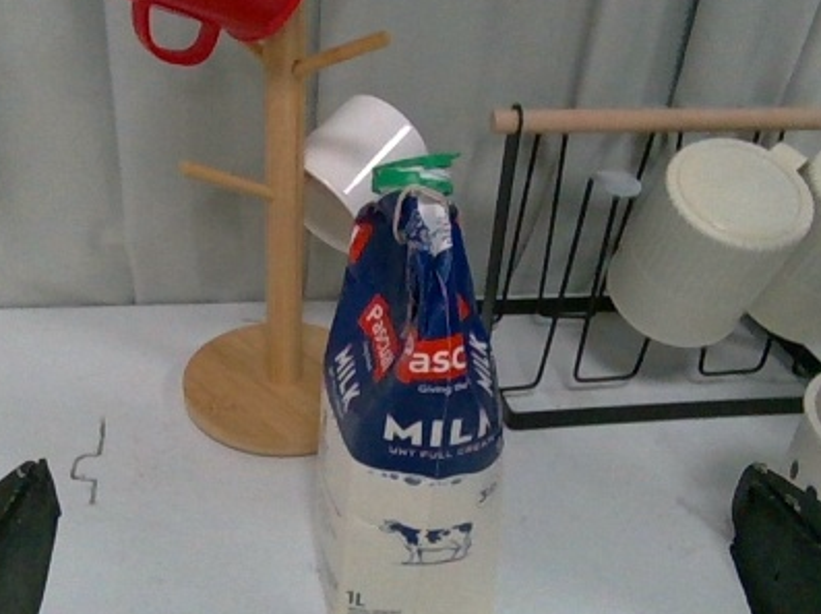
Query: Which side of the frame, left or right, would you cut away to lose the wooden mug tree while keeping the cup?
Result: left
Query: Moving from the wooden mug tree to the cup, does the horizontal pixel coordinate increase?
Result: yes
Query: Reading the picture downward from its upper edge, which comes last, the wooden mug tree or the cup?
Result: the wooden mug tree
